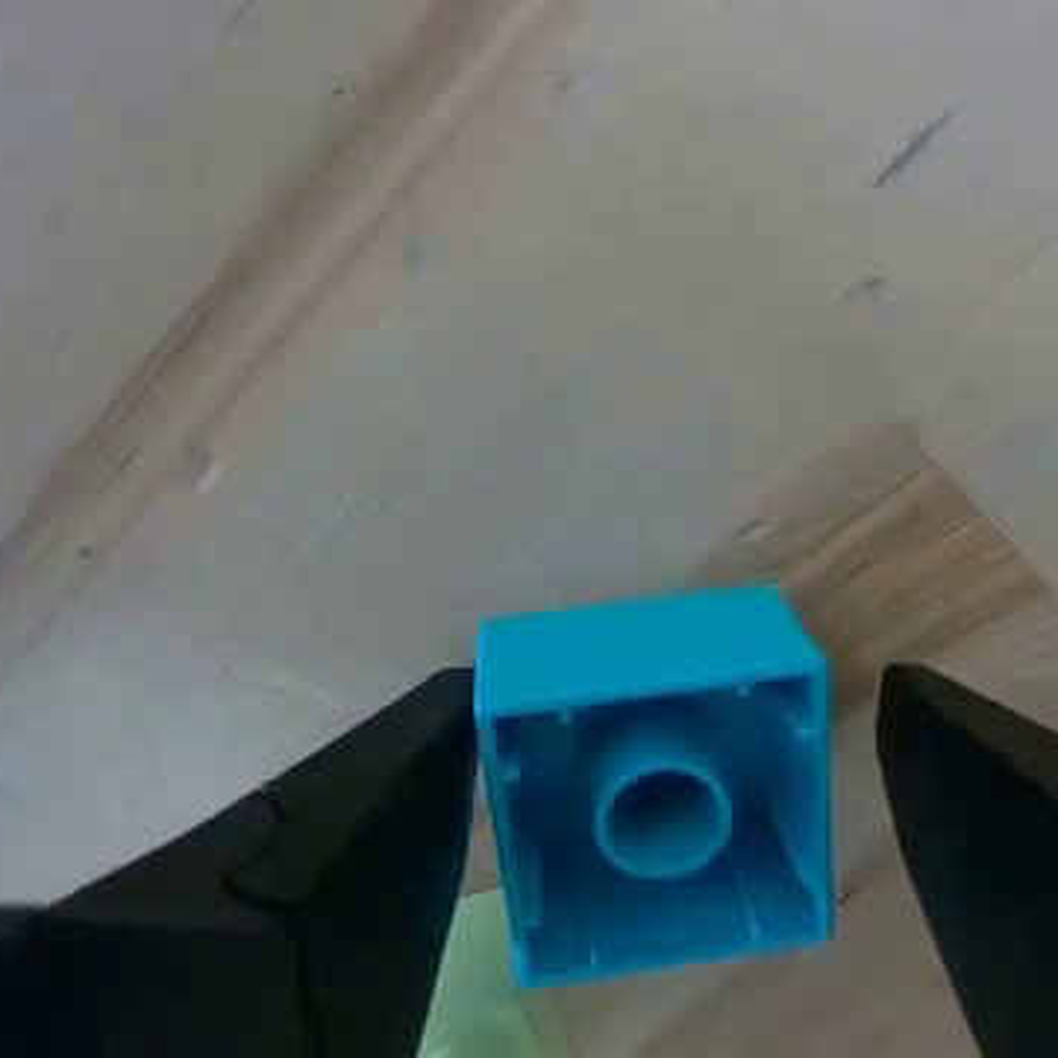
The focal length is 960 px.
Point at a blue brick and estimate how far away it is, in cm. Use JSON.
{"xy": [633, 747], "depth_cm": 8.7}
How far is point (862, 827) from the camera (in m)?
0.115
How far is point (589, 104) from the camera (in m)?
0.086
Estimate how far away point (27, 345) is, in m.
0.088
